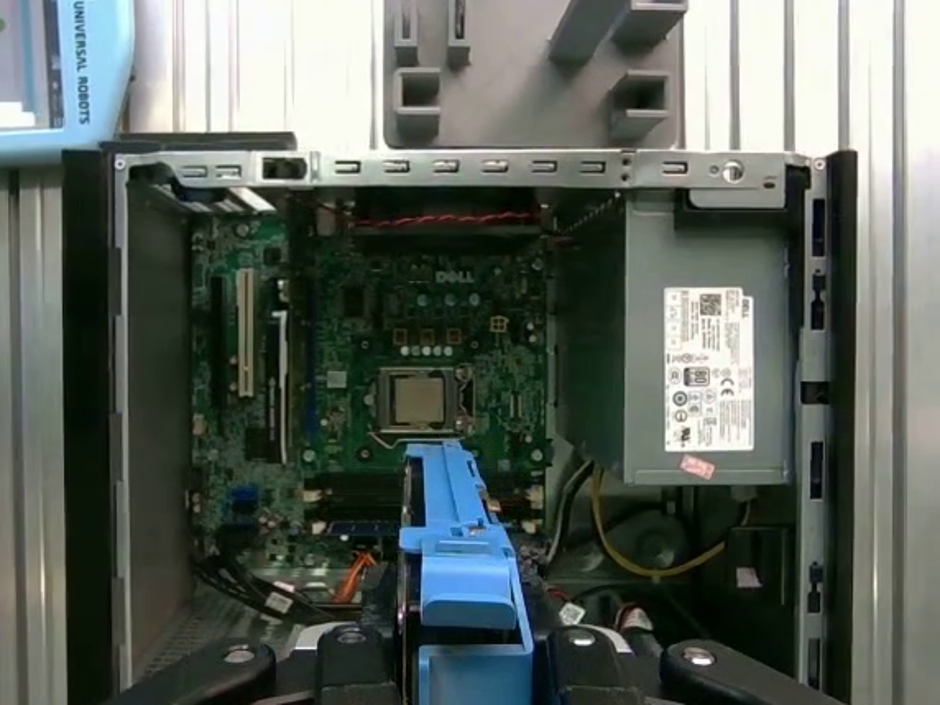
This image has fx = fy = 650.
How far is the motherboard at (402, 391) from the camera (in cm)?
44.5
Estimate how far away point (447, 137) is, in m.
0.453
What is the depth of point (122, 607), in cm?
29.7
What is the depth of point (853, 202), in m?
0.291
